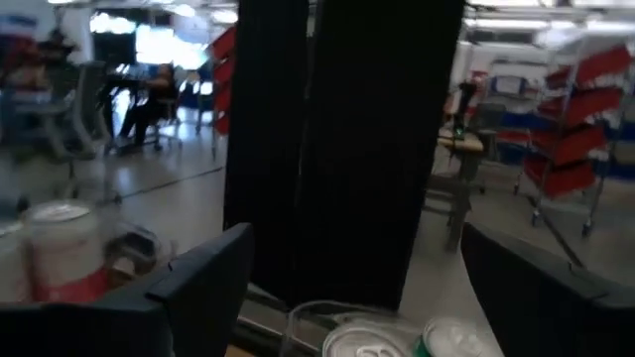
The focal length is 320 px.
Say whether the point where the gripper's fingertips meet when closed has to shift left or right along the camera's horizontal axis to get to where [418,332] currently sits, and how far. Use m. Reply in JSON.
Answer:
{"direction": "right", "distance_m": 0.054}

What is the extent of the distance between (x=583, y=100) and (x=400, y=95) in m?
2.498

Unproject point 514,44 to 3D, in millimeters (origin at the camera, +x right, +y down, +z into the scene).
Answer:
(1940, -1367, 3201)

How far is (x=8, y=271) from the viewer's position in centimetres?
26.9

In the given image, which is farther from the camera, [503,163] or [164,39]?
[164,39]

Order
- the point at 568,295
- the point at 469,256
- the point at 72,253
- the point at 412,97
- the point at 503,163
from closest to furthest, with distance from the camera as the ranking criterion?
the point at 568,295, the point at 469,256, the point at 72,253, the point at 412,97, the point at 503,163

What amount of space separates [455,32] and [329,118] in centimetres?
52.7

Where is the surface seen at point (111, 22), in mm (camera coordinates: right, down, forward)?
(-2186, -1656, 3339)

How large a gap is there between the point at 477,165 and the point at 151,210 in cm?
234.1

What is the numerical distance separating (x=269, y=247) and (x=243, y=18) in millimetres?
1044

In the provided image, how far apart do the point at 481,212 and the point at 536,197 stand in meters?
0.620

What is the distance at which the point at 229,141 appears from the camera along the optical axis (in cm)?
155.9

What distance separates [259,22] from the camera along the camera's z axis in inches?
54.04

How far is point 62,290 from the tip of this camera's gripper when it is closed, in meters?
0.348

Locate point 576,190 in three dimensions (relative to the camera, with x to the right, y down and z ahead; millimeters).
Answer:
(2240, 90, 2792)

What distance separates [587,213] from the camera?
2.810 m

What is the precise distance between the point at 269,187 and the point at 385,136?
579 millimetres

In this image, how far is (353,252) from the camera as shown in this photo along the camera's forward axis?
1.370 meters

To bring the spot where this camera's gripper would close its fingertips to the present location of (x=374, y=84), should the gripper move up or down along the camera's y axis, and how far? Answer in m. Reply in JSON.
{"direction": "up", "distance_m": 0.371}

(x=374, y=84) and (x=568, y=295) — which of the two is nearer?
(x=568, y=295)

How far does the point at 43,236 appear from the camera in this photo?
30.0 centimetres

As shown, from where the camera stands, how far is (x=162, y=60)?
11.830 feet

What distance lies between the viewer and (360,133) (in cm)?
124.2

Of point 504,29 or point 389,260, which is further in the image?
point 504,29

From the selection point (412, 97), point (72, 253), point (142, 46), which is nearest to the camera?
point (72, 253)

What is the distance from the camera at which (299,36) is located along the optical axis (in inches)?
50.61

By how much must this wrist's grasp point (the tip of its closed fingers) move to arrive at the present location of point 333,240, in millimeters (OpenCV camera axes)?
(46, 238, 1276)
